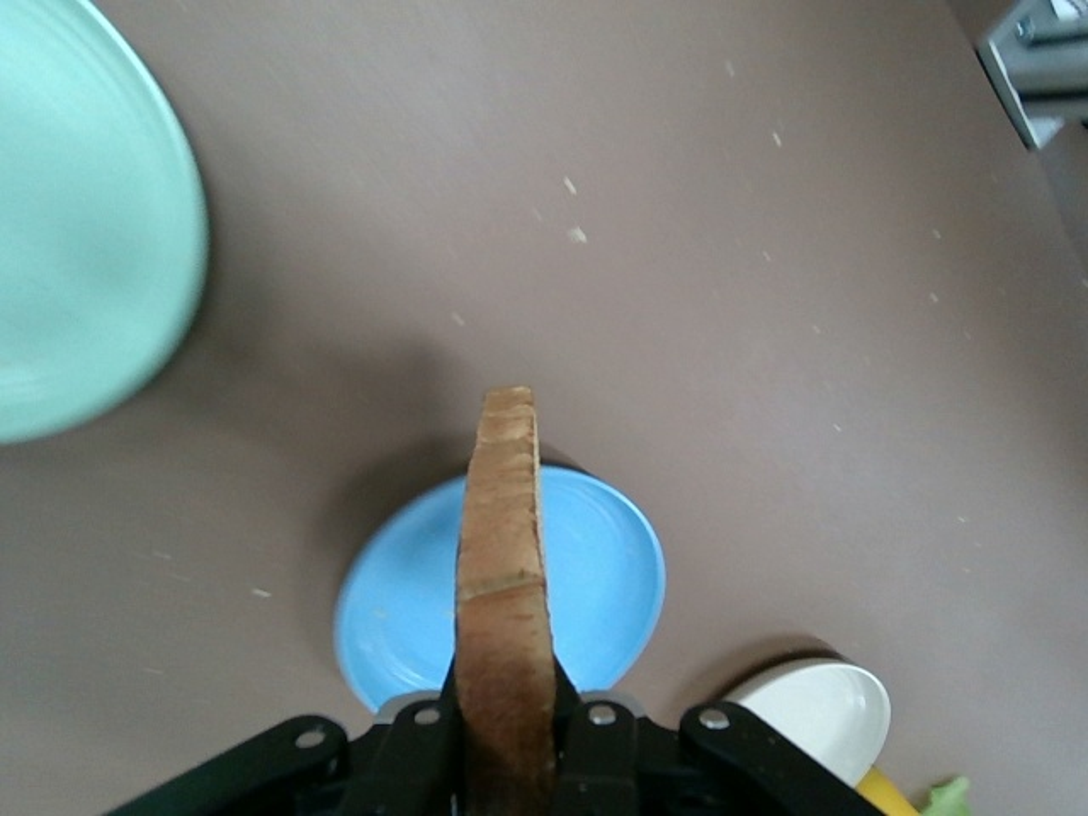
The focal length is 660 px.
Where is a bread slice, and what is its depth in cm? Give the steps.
Position in the image: (504, 670)
Opposite edges: (458, 601), (544, 601)
Span in pixels = 544 − 458 = 86 px
Physical span ≈ 1.7 cm
Depth = focal length × physical span / span in pixels = 660 × 1.7 / 86 = 13.0 cm
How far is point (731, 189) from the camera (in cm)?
36.3
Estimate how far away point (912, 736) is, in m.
0.630
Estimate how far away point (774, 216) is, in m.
0.377
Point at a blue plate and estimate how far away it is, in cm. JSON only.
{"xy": [602, 551], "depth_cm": 41.5}
